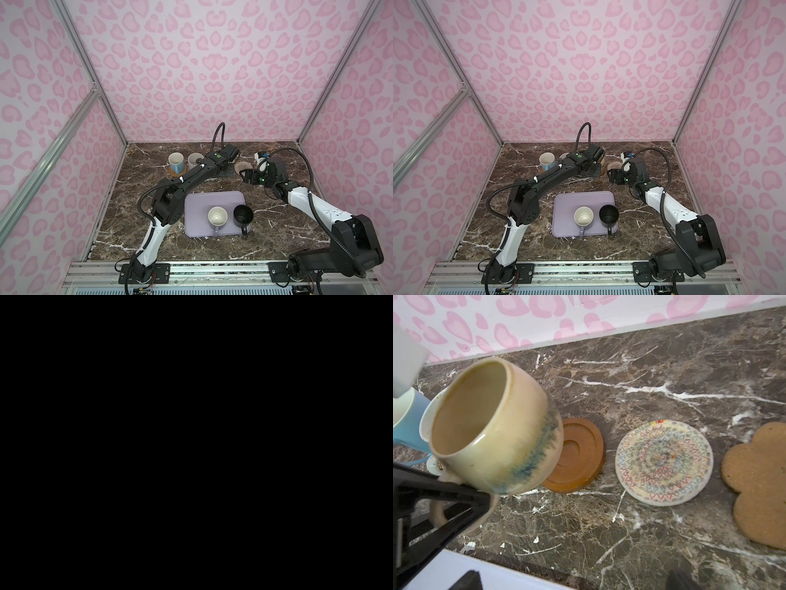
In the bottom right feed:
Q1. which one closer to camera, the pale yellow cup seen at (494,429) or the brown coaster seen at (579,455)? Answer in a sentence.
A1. Of the pale yellow cup seen at (494,429) and the brown coaster seen at (579,455), nearest the camera position is the pale yellow cup.

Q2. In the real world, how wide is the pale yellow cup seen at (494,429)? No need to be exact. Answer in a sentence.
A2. For the pale yellow cup seen at (494,429), the width is 11 centimetres.

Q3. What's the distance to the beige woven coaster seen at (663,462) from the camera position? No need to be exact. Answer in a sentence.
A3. The beige woven coaster seen at (663,462) is at a depth of 25 centimetres.

